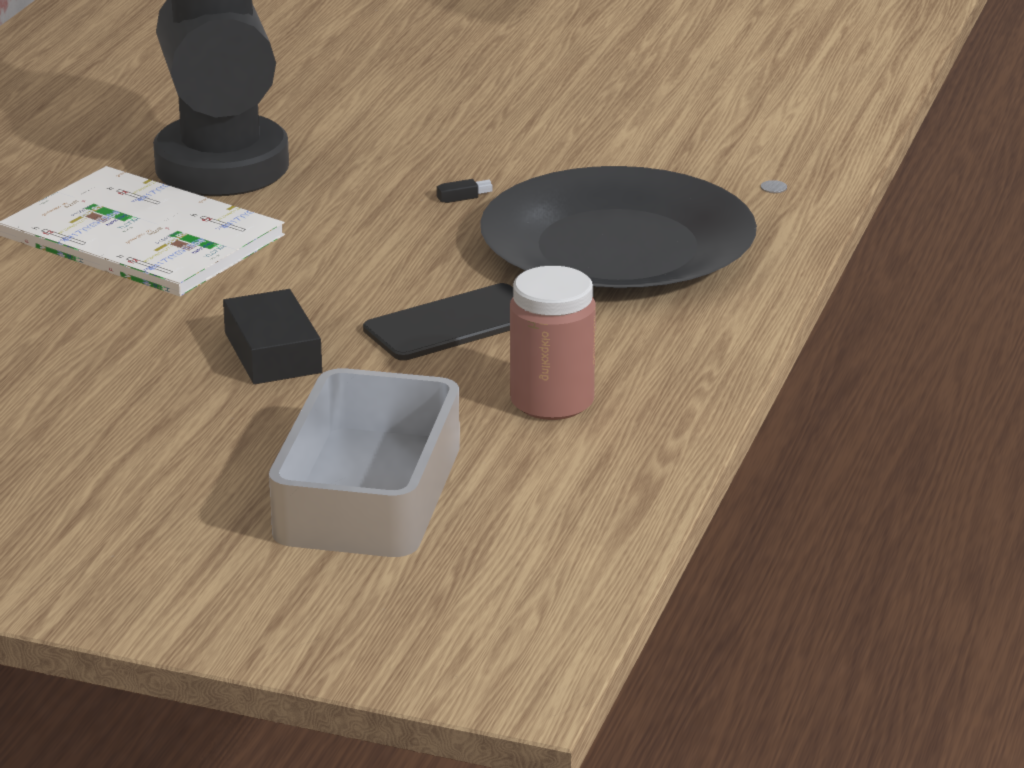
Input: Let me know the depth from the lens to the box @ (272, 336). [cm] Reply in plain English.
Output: That's 233 cm.
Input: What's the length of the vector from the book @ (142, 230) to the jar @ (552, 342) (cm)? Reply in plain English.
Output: Roughly 51 cm.
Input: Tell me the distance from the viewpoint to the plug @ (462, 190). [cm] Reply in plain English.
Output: 264 cm.
